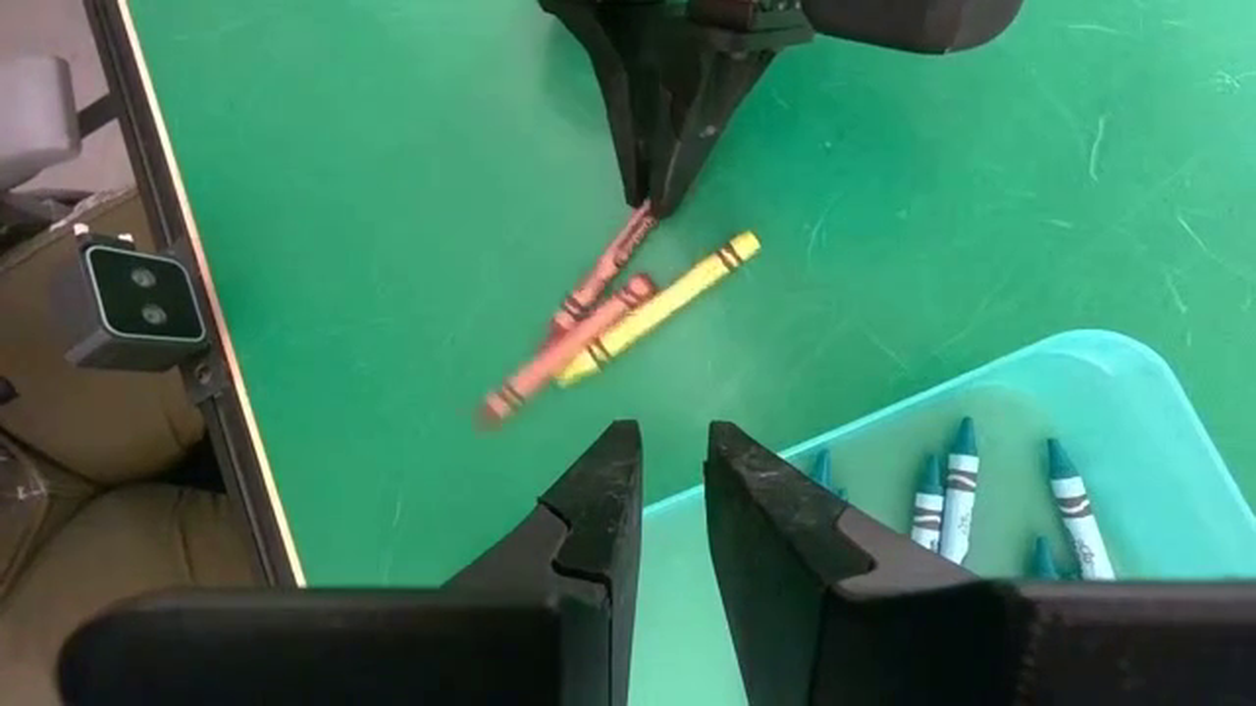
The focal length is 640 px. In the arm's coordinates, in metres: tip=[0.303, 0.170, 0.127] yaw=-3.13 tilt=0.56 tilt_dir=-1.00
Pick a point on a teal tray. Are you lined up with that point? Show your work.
Teal tray: at (1158, 481)
Going straight down, the gripper lands at: (764, 436)
Gap right in the image ≈ 0.121 m
Gap up in the image ≈ -0.012 m
Image right, in the arm's axes = (cos(yaw), sin(yaw)) = (cos(-3.13), sin(-3.13)) = (-1.000, -0.012)
Image up, in the arm's axes = (-sin(yaw), cos(yaw)) = (0.012, -1.000)
Move = gap right · image right + gap up · image up = 0.121 · (-1.000, -0.012) + (-0.012) · (0.012, -1.000) = (-0.121, 0.011) m
Goal = tip + move = (0.303, 0.170) + (-0.121, 0.011) = (0.182, 0.181) m
Distance to move = √((-0.121)² + 0.011²) = 0.121 m
Lined up (within 0.02 m)? 0.121 ≥ 0.02, so no
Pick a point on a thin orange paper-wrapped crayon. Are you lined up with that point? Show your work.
Thin orange paper-wrapped crayon: at (503, 403)
Going straight down, the gripper lands at: (764, 436)
Gap right in the image ≈ -0.102 m
Gap up in the image ≈ 0.012 m
Image right, in the arm's axes = (cos(yaw), sin(yaw)) = (cos(-3.13), sin(-3.13)) = (-1.000, -0.012)
Image up, in the arm's axes = (-sin(yaw), cos(yaw)) = (0.012, -1.000)
Move = gap right · image right + gap up · image up = -0.102 · (-1.000, -0.012) + 0.012 · (0.012, -1.000) = (0.102, -0.011) m
Goal = tip + move = (0.303, 0.170) + (0.102, -0.011) = (0.405, 0.159) m
Distance to move = √(0.102² + (-0.011)²) = 0.103 m
Lined up (within 0.02 m)? 0.103 ≥ 0.02, so no
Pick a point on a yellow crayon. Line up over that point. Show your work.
Yellow crayon: at (738, 252)
Going straight down, the gripper lands at: (764, 436)
Gap right in the image ≈ -0.008 m
Gap up in the image ≈ 0.068 m
Image right, in the arm's axes = (cos(yaw), sin(yaw)) = (cos(-3.13), sin(-3.13)) = (-1.000, -0.012)
Image up, in the arm's axes = (-sin(yaw), cos(yaw)) = (0.012, -1.000)
Move = gap right · image right + gap up · image up = -0.008 · (-1.000, -0.012) + 0.068 · (0.012, -1.000) = (0.009, -0.068) m
Goal = tip + move = (0.303, 0.170) + (0.009, -0.068) = (0.312, 0.102) m
Distance to move = √(0.009² + (-0.068)²) = 0.069 m
Already lined up (within 0.02 m)? 0.069 ≥ 0.02, so no
